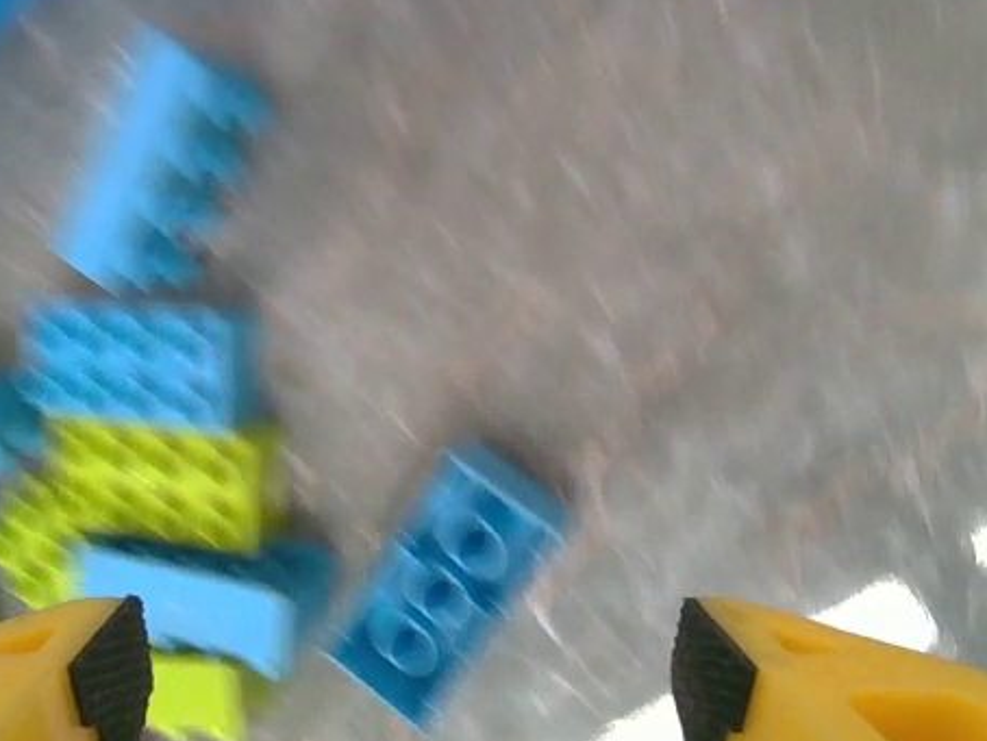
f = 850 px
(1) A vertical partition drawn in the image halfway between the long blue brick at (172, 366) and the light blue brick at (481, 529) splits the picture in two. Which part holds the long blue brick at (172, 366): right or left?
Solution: Left
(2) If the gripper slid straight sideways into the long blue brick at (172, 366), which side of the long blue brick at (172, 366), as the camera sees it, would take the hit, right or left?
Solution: Right
